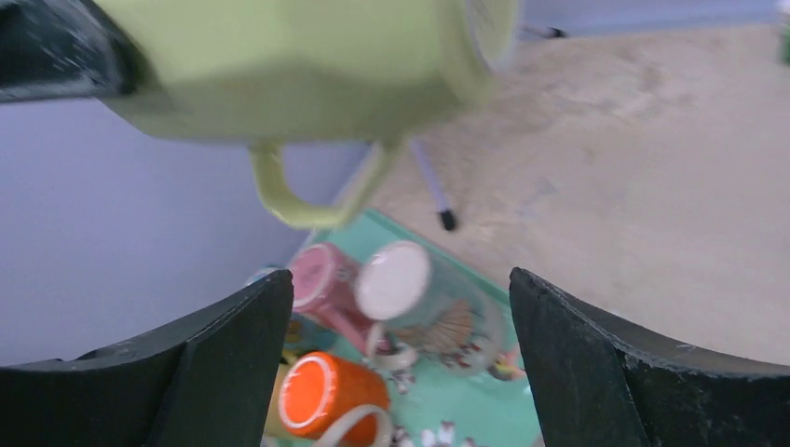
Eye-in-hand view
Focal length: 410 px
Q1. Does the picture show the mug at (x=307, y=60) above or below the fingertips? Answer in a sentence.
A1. In the picture, the mug at (x=307, y=60) is above the fingertips.

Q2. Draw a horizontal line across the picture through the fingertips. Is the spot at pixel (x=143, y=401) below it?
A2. Yes.

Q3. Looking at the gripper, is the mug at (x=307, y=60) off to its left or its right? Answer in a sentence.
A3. With respect to the fingers, the mug at (x=307, y=60) is located on the left.

